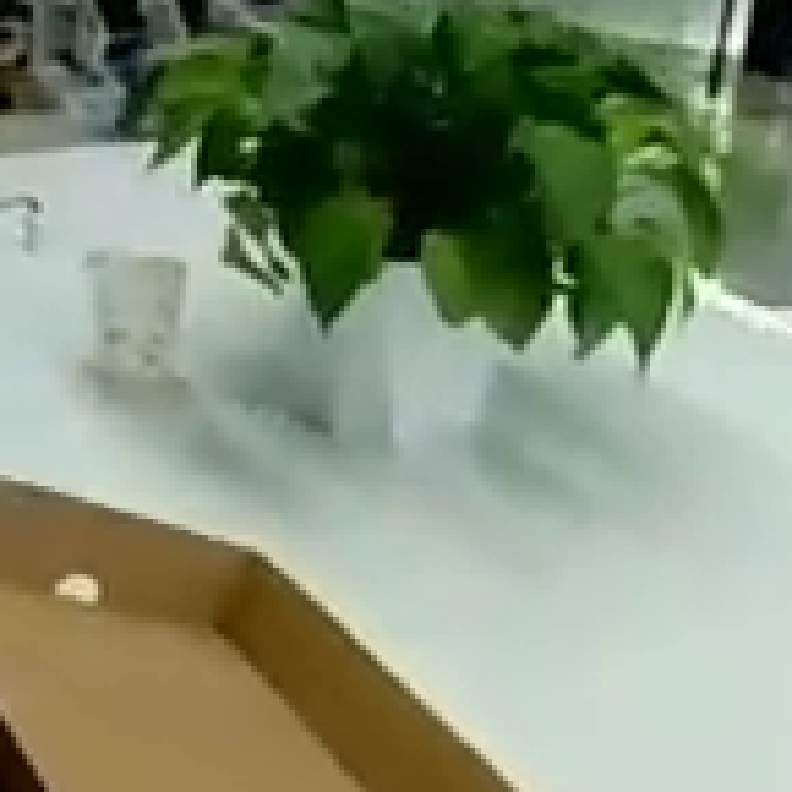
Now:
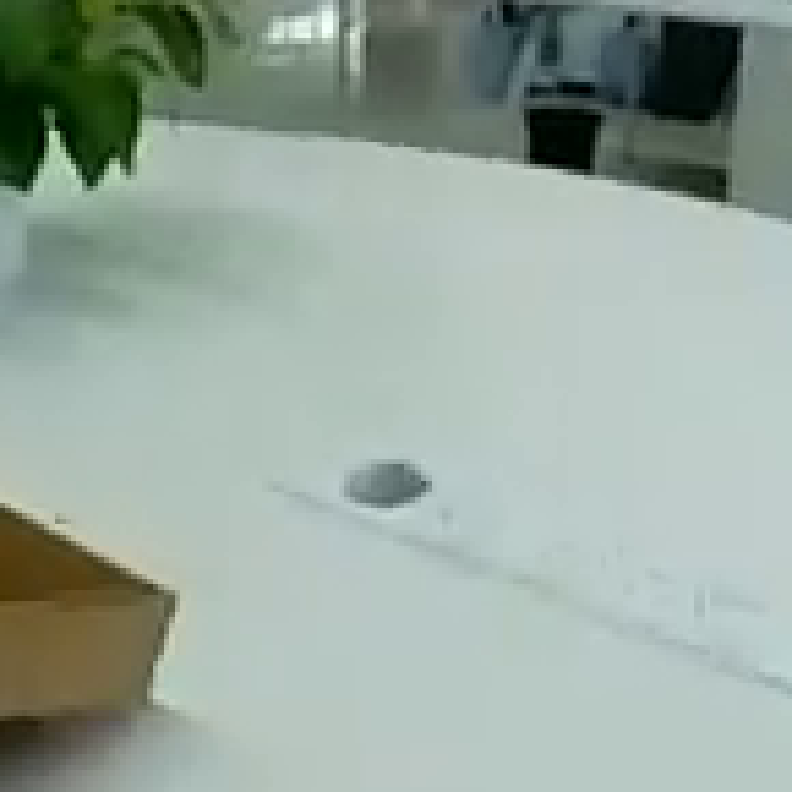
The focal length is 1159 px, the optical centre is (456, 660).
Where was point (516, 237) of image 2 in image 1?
out of view
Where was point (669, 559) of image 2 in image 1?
out of view
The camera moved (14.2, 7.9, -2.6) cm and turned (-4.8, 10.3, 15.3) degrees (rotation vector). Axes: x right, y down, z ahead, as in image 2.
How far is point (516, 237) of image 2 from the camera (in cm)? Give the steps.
Same point in image 1: out of view, so can't triangulate
Depth by eye ≈ 85.5 cm
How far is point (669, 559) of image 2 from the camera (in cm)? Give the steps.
Same point in image 1: out of view, so can't triangulate
Depth by eye ≈ 47.8 cm
